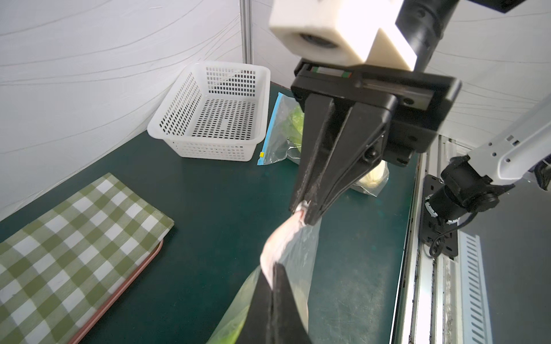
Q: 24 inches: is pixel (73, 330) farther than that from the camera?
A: No
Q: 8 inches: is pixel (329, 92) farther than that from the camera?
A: No
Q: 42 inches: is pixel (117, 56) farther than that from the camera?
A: No
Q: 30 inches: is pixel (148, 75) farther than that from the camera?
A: No
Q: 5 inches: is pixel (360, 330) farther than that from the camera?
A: Yes
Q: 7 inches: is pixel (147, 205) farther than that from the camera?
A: Yes
